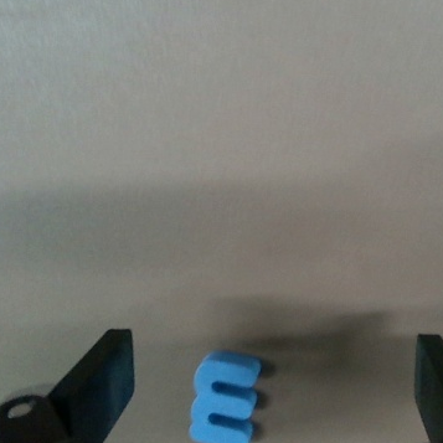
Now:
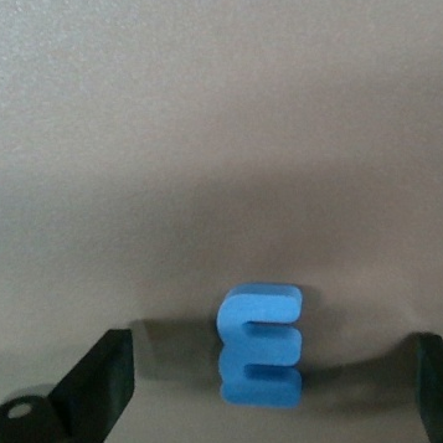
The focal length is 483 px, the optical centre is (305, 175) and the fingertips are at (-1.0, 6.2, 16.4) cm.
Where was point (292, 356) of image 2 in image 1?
[247, 412]
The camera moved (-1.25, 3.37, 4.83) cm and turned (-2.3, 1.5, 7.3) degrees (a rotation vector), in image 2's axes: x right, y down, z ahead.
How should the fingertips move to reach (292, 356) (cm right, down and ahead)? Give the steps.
Match in image 1: (247, 412)
Lens distortion: small
Corrected for the turn = (247, 412) rotated by (2.3, -1.5, -7.3) degrees = (264, 395)
Disparity in y = 395 - 356 = 39 px
Pixels from centre = 395 - 175 = 220 px
Depth = (focal length * move down - pixels from centre * move ahead) / disparity = (483 * 3.37 - 220 * 4.83) / 39 = (1627.71 - 1062.6) / 39 = 565.11 / 39 = 14.5 cm
Right of the camera = (x - centre x) * depth / focal length = (292 - 305) * 14.5 / 483 = -0.4 cm
Down from the camera = (y - centre y) * depth / focal length = (356 - 175) * 14.5 / 483 = 5.4 cm
From the fingertips = (right, down, depth) - fingertips = (-0.4, 5.4, 14.5) - (-1.0, 6.2, 16.4) = (0.6, -0.8, -1.9) cm
Between the fingers? yes
